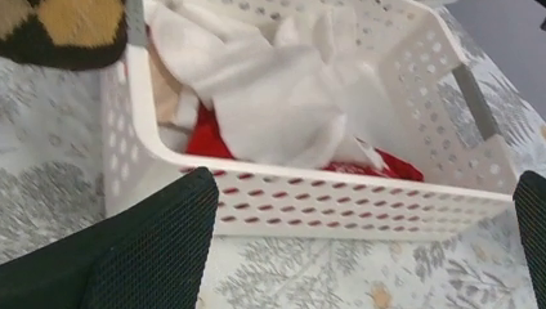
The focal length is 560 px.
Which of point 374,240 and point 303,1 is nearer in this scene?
point 374,240

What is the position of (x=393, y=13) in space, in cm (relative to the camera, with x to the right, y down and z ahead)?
(10.9, -12.8, 48.4)

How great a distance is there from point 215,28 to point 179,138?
100 millimetres

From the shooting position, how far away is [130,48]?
27.3 cm

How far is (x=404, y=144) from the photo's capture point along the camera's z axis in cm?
49.2

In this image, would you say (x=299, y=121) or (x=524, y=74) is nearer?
(x=299, y=121)

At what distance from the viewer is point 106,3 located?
0.248 m

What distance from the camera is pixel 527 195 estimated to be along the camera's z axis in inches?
5.21

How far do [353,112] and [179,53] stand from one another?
16.7 centimetres

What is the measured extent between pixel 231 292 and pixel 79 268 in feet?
0.797

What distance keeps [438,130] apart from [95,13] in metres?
0.315

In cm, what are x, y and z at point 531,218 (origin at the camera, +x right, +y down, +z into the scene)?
(6.3, 1.6, 12.8)

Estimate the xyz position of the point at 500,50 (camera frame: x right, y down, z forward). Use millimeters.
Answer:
(345, -157, 789)

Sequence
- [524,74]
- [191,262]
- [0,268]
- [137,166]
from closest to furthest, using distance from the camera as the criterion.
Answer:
[0,268]
[191,262]
[137,166]
[524,74]

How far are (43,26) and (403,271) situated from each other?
0.939 ft

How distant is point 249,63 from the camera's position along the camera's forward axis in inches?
15.35

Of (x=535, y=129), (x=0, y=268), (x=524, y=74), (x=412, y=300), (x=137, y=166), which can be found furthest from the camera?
(x=524, y=74)

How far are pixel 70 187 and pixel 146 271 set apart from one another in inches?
8.68

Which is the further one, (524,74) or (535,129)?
(524,74)

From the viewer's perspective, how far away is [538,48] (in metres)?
0.753

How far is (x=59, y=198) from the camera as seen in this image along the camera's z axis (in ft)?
1.016

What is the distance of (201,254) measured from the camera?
0.145m

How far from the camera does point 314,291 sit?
1.166 ft
